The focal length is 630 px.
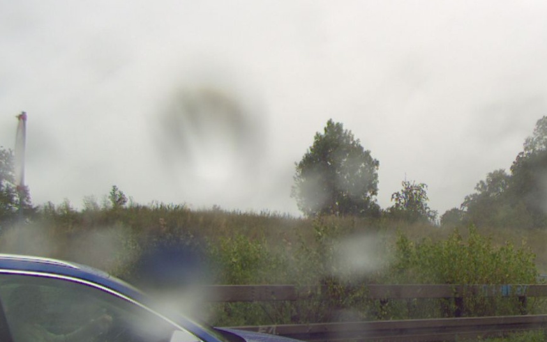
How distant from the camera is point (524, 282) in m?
9.23

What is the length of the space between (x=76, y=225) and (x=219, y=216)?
28.9 ft

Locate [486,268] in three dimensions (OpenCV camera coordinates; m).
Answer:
(3.16, 1.36, 9.01)

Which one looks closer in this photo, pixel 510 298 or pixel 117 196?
pixel 510 298

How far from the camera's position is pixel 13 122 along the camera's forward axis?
7.55 metres

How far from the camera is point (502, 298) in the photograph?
29.6 ft

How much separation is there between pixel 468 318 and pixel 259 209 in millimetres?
35087

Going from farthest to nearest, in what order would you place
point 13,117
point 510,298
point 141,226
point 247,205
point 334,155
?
point 334,155, point 247,205, point 141,226, point 510,298, point 13,117

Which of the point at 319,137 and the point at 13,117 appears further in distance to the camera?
the point at 319,137

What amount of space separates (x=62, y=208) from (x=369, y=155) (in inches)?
1321

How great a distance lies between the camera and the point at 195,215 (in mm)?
39523

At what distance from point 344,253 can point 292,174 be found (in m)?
58.1

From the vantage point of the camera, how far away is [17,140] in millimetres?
7216

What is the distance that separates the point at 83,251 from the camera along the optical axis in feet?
105

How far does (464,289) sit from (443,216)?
1685 inches

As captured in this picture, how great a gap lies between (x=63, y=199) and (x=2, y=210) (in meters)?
34.1

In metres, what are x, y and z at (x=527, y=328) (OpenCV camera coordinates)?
(3.61, 2.13, 8.48)

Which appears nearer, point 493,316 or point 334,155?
point 493,316

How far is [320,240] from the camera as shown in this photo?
8023 mm

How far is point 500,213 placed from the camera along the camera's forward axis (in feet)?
180

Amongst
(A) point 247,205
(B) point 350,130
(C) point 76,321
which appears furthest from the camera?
(B) point 350,130

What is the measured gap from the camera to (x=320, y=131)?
61.4 meters

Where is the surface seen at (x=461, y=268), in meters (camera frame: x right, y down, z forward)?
(2.78, 1.37, 9.01)
